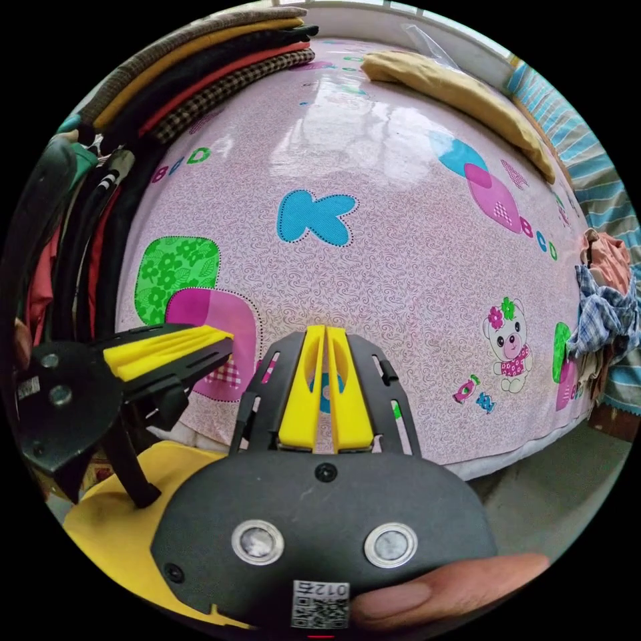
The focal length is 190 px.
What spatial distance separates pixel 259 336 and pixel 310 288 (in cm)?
7.4

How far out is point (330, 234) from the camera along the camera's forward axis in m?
0.20

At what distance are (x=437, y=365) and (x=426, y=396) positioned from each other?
0.124 feet

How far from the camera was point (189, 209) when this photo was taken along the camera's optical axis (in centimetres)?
19.1

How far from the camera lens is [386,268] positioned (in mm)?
194

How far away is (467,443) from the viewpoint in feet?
0.60

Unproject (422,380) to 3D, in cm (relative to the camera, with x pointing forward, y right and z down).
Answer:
(18.6, 11.2, 6.1)

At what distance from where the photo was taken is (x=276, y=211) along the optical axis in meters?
0.19

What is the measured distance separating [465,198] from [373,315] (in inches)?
9.76

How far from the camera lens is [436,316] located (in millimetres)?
191

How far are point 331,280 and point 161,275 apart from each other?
0.731ft

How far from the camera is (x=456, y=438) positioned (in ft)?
0.60

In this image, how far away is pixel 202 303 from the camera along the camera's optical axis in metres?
0.19

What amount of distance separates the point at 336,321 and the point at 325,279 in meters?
0.05

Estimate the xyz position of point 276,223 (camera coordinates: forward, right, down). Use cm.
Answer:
(19.4, -5.3, -11.9)

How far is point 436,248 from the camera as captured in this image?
0.19 m

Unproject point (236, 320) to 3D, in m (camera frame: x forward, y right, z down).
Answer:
(0.192, -0.094, -0.006)

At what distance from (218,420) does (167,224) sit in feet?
0.90
